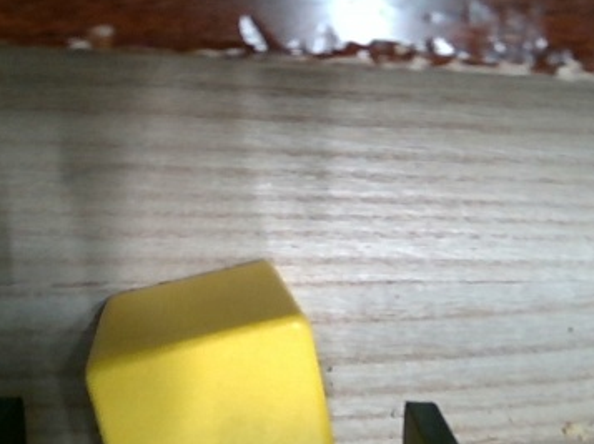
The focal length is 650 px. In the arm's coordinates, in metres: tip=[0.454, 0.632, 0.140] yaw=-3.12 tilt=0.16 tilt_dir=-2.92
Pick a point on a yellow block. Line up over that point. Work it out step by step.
Yellow block: pixel (210, 424)
Where the gripper would land: (221, 418)
Error right in the image ≈ -0.005 m
Error up in the image ≈ 0.009 m
Image right, in the arm's axes = (cos(yaw), sin(yaw)) = (cos(-3.12), sin(-3.12)) = (-1.000, -0.022)
Image up, in the arm's axes = (-sin(yaw), cos(yaw)) = (0.022, -1.000)
Move = error right · image right + error up · image up = -0.005 · (-1.000, -0.022) + 0.009 · (0.022, -1.000) = (0.005, -0.009) m
New position = tip + move = (0.454, 0.632) + (0.005, -0.009) = (0.459, 0.623) m
Length of the move = √(0.005² + (-0.009)²) = 0.010 m
Lined up already (within 0.02 m)? 0.010 < 0.02, so yes
